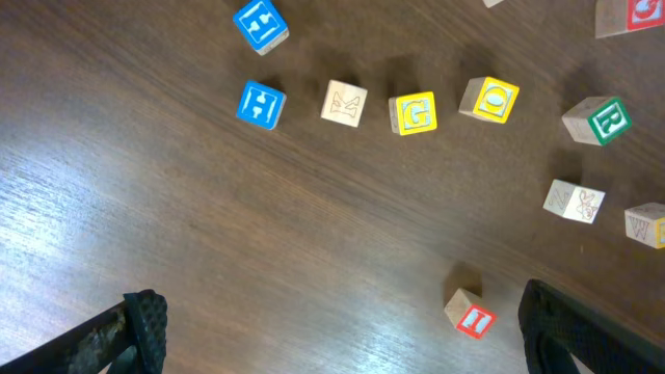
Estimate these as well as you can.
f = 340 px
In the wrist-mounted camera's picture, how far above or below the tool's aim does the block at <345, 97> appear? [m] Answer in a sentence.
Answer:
It's 0.019 m up.
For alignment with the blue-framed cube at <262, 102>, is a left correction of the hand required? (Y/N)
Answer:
Y
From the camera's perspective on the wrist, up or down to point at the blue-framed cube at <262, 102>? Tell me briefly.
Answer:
Looks like up.
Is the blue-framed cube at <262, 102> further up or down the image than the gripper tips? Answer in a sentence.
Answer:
The blue-framed cube at <262, 102> is further up in the image.
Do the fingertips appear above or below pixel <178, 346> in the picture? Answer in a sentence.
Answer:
The fingertips appear above pixel <178, 346> in the picture.
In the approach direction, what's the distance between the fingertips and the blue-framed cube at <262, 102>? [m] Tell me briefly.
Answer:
About 0.194 m along the axis.
